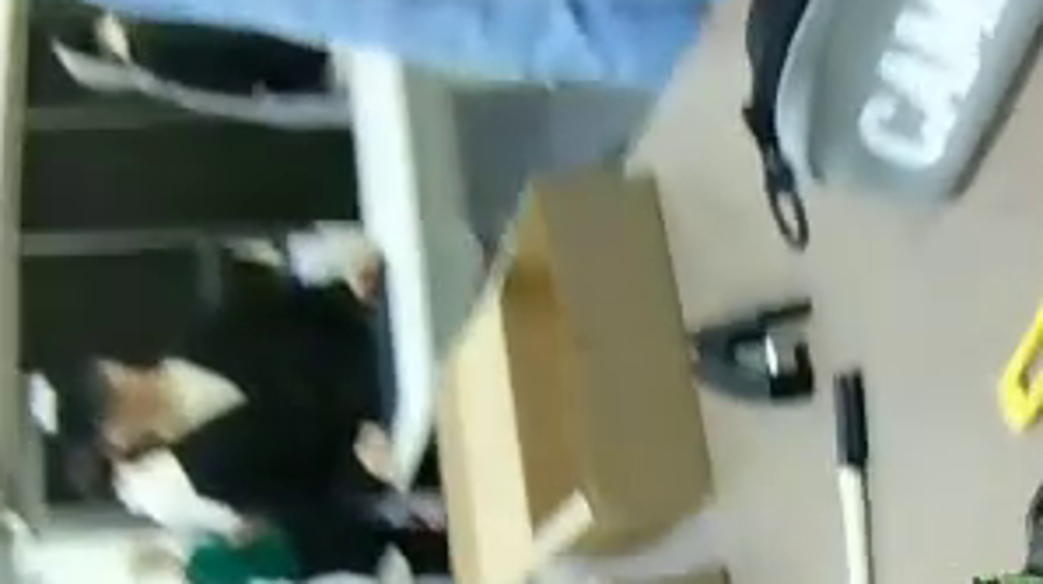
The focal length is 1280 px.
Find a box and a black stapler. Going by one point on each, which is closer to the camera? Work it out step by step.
Box: at (614, 431), depth ≈ 82.5 cm
Black stapler: at (754, 354), depth ≈ 70.9 cm
Depths: 70.9 < 82.5
Closer: black stapler
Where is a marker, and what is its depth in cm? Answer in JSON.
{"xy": [848, 382], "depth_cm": 62.0}
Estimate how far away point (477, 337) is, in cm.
110.0
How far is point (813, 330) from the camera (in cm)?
66.7
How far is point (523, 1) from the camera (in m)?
0.806
